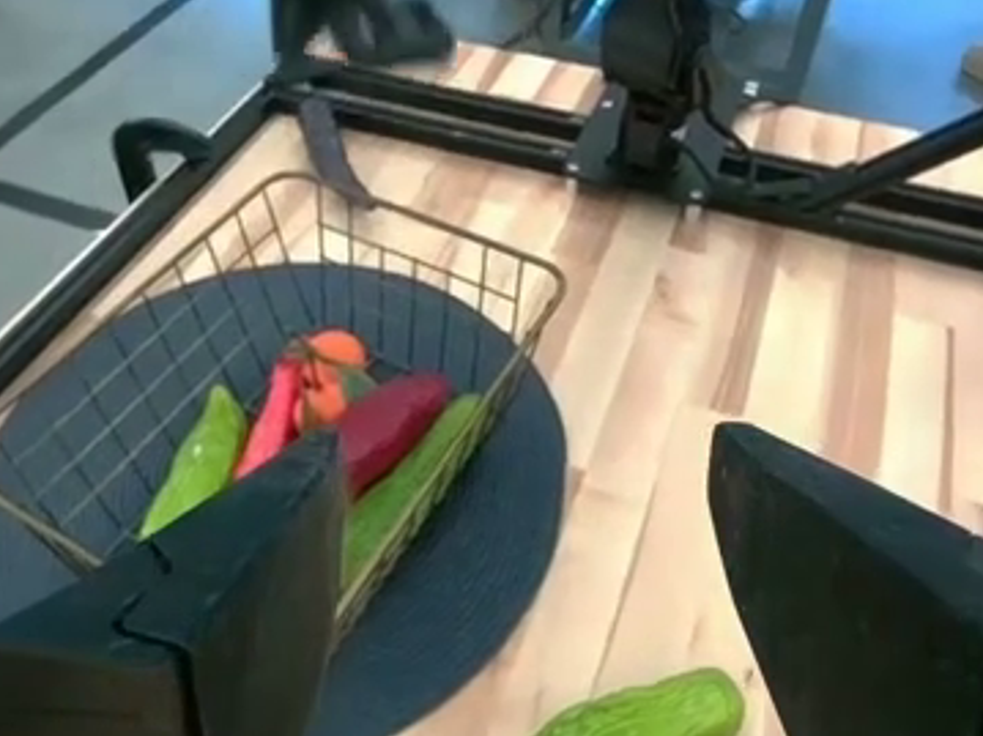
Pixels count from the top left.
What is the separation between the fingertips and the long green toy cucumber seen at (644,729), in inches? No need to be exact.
15 in
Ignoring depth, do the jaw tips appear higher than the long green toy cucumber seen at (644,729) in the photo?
yes
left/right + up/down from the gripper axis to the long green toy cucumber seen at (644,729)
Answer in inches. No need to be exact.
right: 3 in, then down: 11 in
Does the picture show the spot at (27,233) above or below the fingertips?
above
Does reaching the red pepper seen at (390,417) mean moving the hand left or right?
left
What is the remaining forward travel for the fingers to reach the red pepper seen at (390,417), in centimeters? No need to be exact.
39 cm
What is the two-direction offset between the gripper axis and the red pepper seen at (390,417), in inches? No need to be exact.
left: 2 in, then down: 7 in
